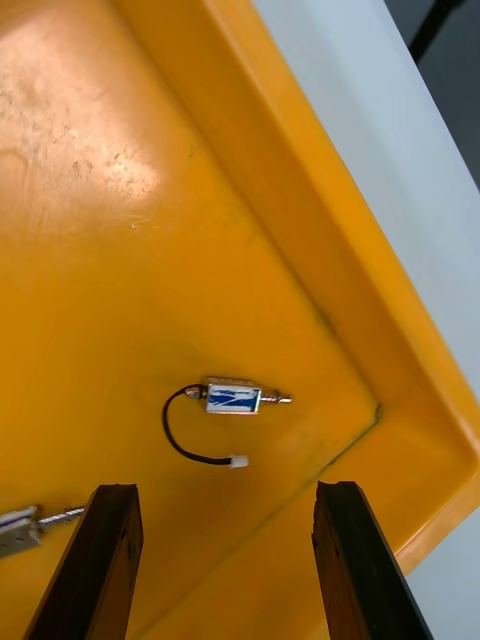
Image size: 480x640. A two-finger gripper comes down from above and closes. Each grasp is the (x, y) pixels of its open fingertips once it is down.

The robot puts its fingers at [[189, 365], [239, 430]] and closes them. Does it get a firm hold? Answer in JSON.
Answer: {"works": true}

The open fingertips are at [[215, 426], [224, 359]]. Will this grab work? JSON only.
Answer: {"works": true}

